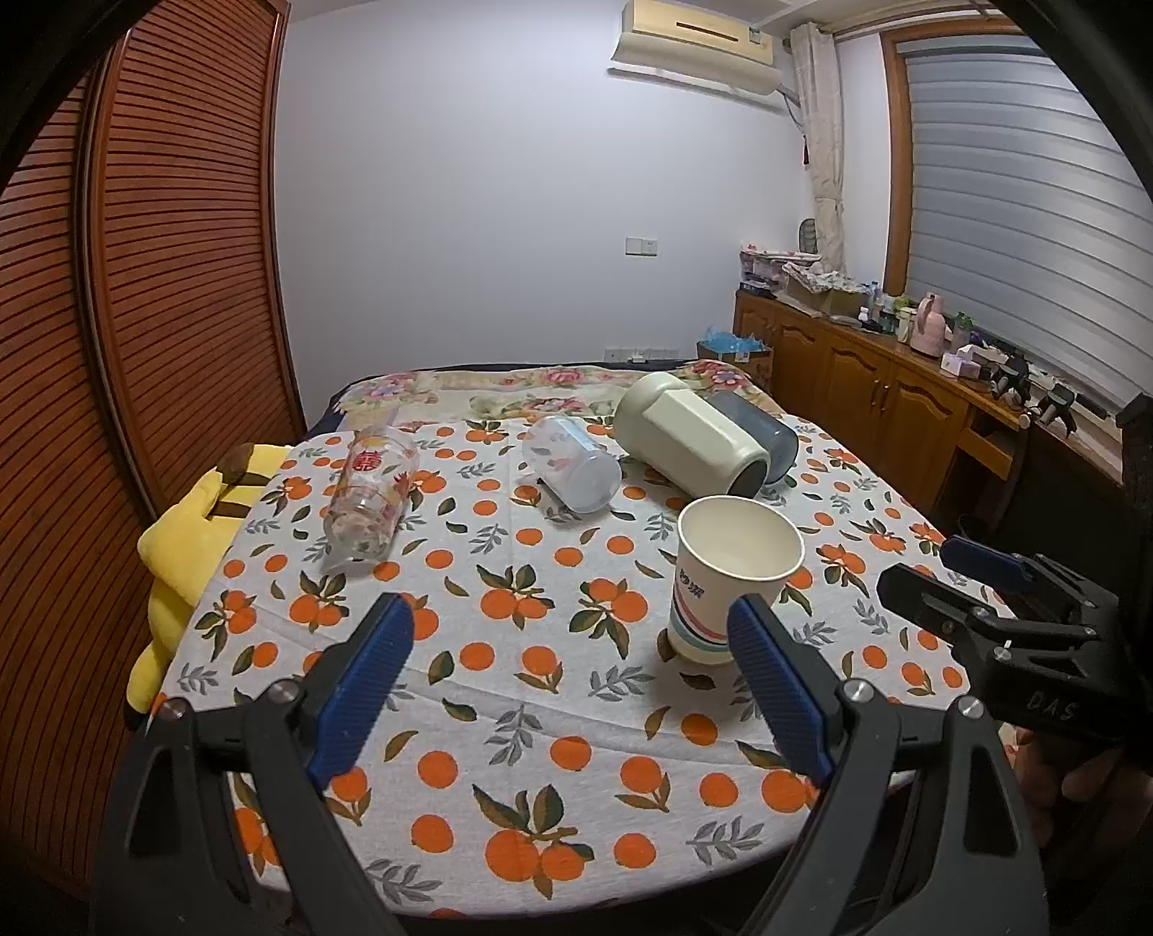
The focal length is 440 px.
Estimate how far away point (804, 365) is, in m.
1.790
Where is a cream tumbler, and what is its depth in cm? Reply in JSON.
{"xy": [692, 436], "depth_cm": 36.2}
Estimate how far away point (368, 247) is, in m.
1.792
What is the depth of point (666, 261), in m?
2.123
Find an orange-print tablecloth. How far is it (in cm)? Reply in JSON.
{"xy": [505, 685], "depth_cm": 22.8}
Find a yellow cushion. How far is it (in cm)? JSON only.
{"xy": [195, 533], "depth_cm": 40.6}
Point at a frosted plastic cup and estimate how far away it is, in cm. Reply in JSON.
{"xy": [570, 465], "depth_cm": 35.3}
